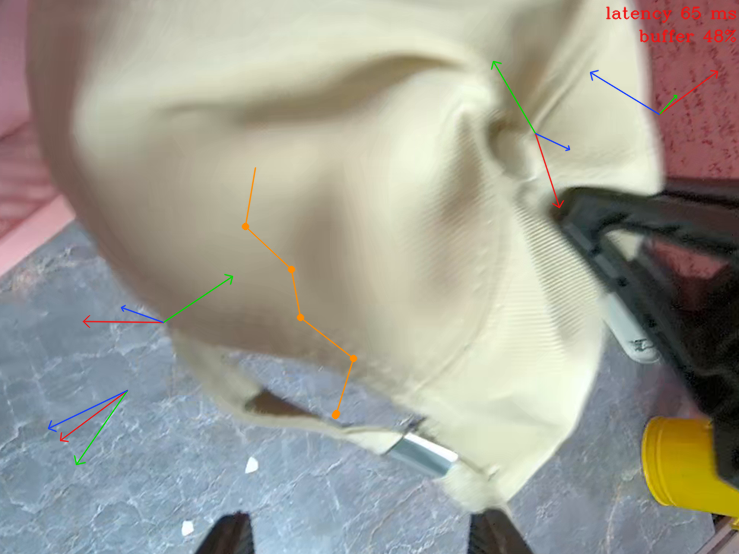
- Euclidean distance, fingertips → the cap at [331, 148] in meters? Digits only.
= 0.068
